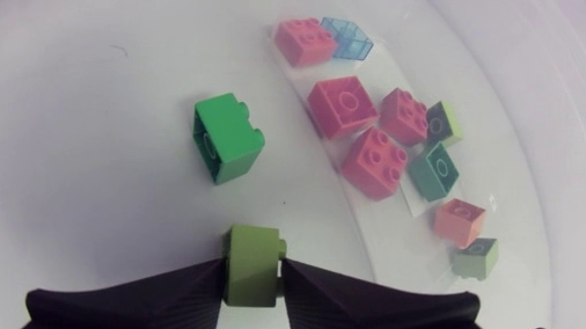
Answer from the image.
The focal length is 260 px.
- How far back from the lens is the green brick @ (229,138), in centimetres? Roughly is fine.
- 11 centimeters.
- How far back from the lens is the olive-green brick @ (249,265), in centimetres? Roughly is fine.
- 10 centimeters.
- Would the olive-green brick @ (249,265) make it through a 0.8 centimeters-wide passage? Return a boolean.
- False
